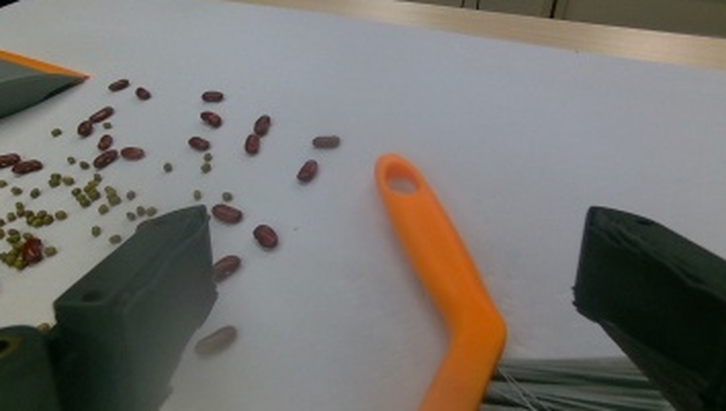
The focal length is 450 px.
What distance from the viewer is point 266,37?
0.371 meters

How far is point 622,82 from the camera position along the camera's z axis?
285 mm

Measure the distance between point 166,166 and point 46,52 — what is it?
25.1 centimetres

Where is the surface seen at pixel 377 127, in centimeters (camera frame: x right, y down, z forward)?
(0.8, -4.7, 26.8)

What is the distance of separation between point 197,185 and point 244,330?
0.099 metres

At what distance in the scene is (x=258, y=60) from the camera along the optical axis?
343mm

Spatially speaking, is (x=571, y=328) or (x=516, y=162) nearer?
(x=571, y=328)

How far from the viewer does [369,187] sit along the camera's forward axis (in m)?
0.230

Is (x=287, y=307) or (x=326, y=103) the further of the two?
(x=326, y=103)

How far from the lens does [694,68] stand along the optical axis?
11.42 inches

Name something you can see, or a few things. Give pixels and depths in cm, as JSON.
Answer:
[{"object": "bent orange plastic brush handle", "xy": [438, 260], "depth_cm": 18.3}]

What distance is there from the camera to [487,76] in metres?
0.301

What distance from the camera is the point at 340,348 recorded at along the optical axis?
167mm

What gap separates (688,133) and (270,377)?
24.8 cm

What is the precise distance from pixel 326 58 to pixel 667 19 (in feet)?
4.049

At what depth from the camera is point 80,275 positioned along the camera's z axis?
0.657 ft

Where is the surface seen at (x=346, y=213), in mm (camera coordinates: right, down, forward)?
(-8, 4, 218)

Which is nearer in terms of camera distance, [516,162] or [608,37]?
[516,162]
